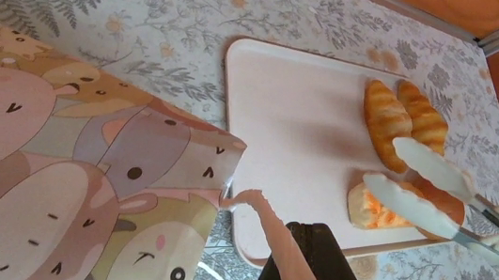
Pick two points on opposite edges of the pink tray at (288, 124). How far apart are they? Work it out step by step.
Physical size ≈ 25.6 cm
Edge pixels: (323, 57), (339, 244)
Size in the image = √((339 − 323)² + (244 − 57)²) = 188 px
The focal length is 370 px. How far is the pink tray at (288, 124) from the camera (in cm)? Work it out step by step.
Depth = focal length × physical size / size in the image = 370 × 25.6 / 188 = 50.4 cm
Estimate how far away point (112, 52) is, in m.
0.371
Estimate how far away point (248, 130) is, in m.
0.427
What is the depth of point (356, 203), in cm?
45.2
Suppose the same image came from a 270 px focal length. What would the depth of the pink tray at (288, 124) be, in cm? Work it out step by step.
Depth = focal length × physical size / size in the image = 270 × 25.6 / 188 = 36.8 cm
